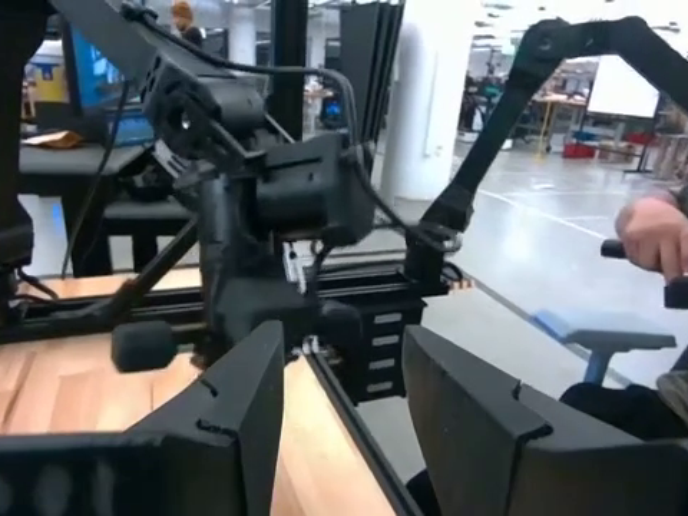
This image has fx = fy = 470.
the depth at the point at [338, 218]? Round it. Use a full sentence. From where the picture was taken, the point at [338, 218] is about 30cm away.
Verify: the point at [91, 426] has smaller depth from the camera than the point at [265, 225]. No
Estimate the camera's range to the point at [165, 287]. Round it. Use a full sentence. Looking through the camera, the point at [165, 287] is about 66cm away.
